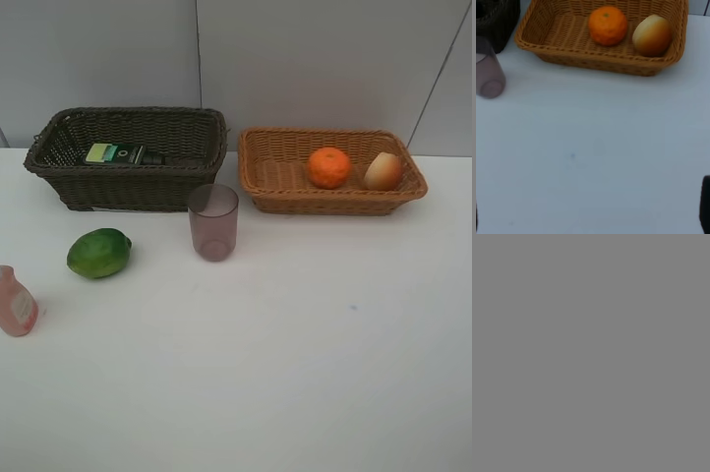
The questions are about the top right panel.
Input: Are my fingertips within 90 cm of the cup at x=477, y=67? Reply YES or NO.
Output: YES.
